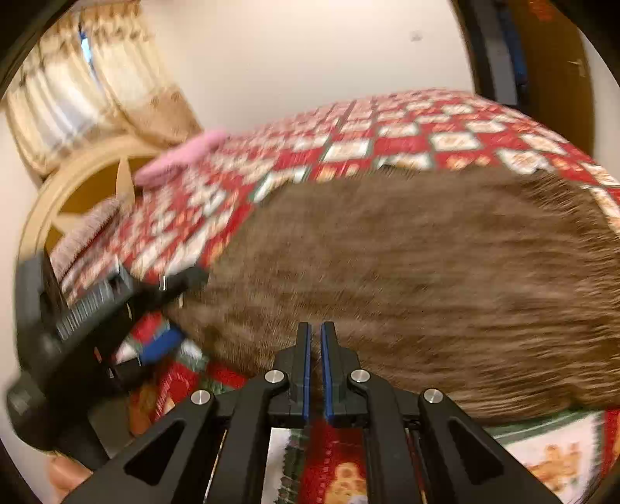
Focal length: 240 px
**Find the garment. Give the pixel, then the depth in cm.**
(426, 271), 15cm

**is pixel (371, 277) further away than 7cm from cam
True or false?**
True

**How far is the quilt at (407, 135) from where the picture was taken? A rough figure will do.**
36cm

